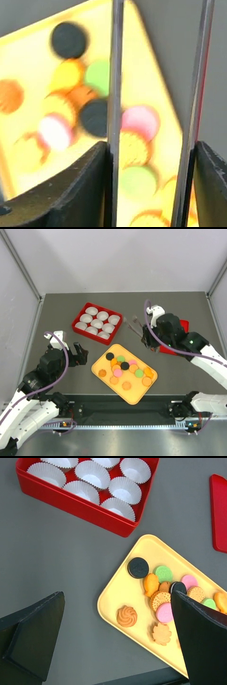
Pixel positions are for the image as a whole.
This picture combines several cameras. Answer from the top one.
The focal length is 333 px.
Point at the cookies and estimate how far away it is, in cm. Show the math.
Location: (91, 118)
Edge pixels: (93, 99), (93, 135)
Span in pixels = 135 - 99 = 36 px
Real span ≈ 4.2 cm
Depth = focal length * real span / span in pixels = 333 * 4.2 / 36 = 38.9 cm
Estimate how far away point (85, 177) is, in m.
0.097
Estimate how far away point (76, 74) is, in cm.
38.1
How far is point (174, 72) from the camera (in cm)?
38.7
